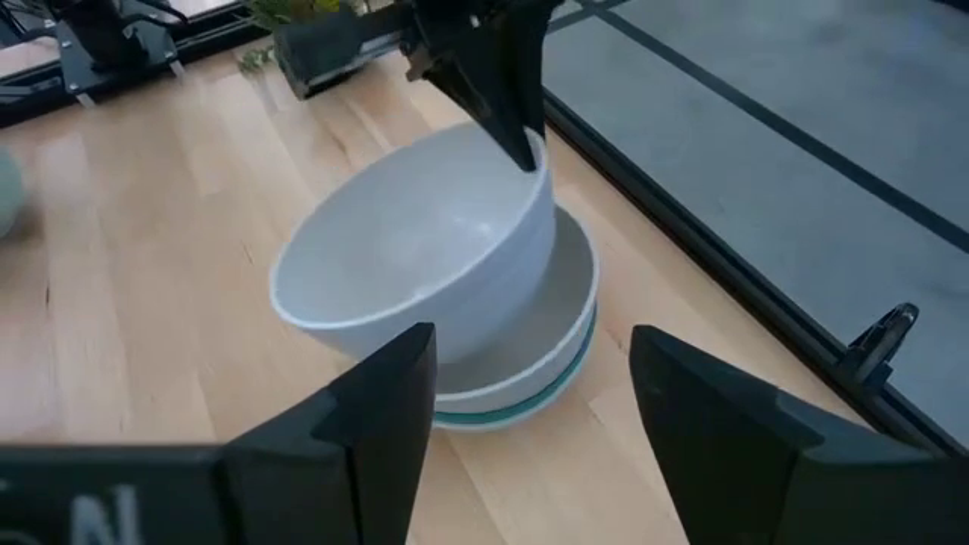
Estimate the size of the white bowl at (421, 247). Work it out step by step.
Real size ≈ 14.1 cm
Edge pixels: (329, 344), (543, 141)
Size in pixels = √((543 − 329)² + (344 − 141)²) = 295 px
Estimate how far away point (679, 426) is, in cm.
8.5
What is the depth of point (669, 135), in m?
1.798
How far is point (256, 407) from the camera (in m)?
0.356
